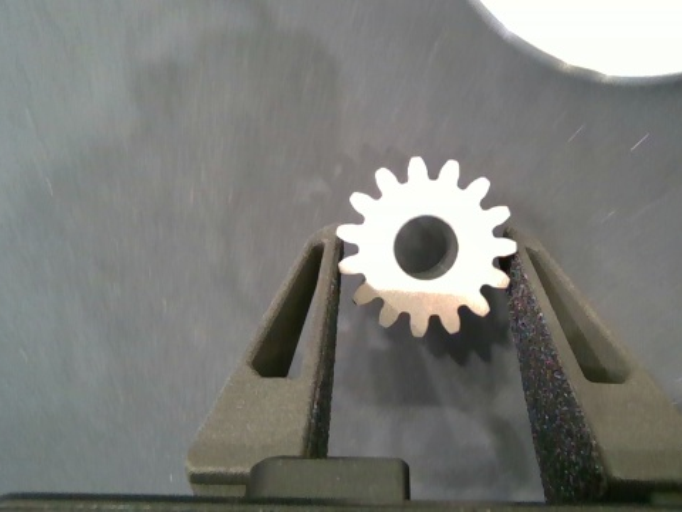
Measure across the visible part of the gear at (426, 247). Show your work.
Actual size ≈ 3.5 cm
Endpoints: (420, 158), (432, 315)
Size in the image = √((432 − 420)² + (315 − 158)²) = 157 px
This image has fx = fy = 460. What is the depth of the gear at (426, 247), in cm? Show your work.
Distance = focal length × actual size / size in the image = 460 × 3.5 / 157 = 10.3 cm
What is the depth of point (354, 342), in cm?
15.8
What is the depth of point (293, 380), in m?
0.075
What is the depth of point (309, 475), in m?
0.061
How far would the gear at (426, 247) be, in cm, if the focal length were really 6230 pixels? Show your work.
Distance = focal length × actual size / size in the image = 6230 × 3.5 / 157 = 138.9 cm
